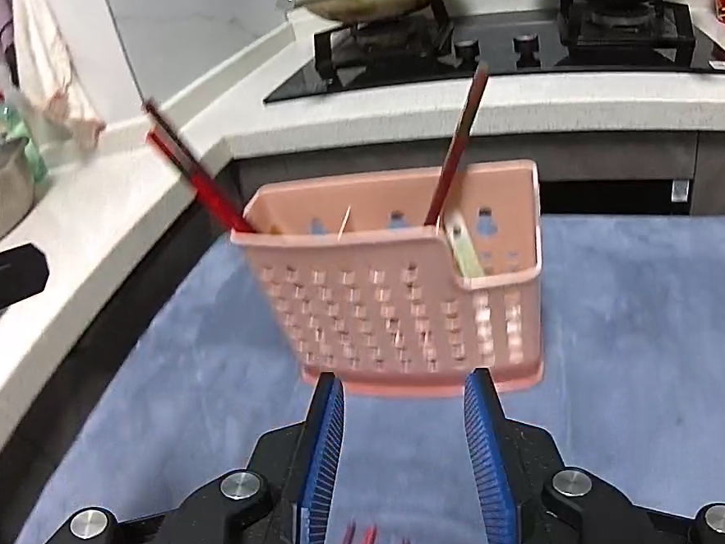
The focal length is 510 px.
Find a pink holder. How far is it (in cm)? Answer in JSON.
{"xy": [369, 294], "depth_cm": 30.8}
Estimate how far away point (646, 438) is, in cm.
29.3
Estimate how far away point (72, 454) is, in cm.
36.8
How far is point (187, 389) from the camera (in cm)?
40.9
